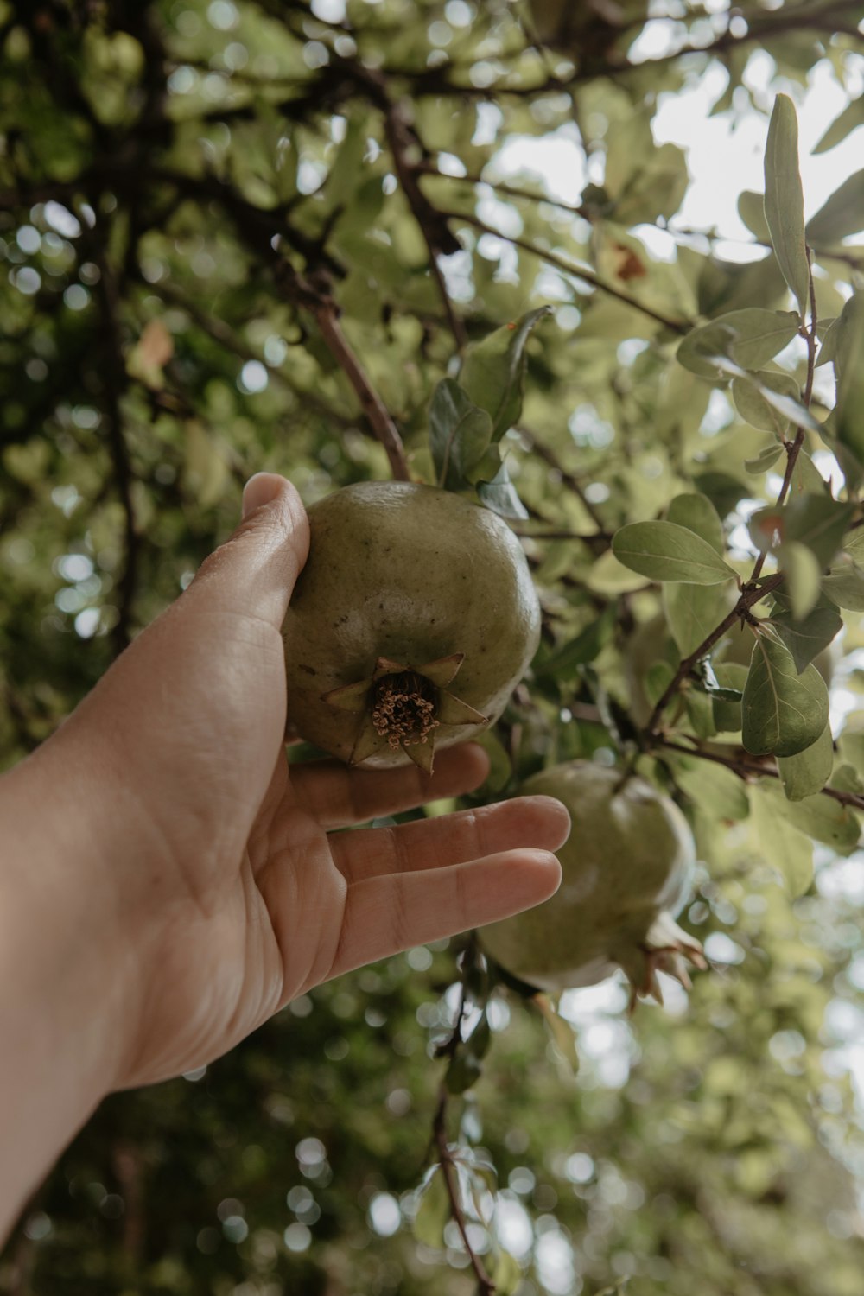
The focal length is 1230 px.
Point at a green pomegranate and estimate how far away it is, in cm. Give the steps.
Pixel: (404, 622)
Endpoints: (363, 765), (443, 490)
Apparent span = sqrt((443 - 363)**2 + (765 - 490)**2) = 286 px
Actual span ~ 8.0 cm
Distance = focal length * actual span / apparent span = 1230 * 8.0 / 286 = 34.4 cm
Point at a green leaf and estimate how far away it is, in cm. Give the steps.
Pixel: (786, 199)
Endpoints: (778, 95), (802, 318)
Apparent span = sqrt((802 - 778)**2 + (318 - 95)**2) = 224 px
Actual span ~ 5.4 cm
Distance = focal length * actual span / apparent span = 1230 * 5.4 / 224 = 29.7 cm
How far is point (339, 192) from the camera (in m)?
0.487
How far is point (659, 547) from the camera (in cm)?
32.7
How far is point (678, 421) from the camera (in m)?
0.484
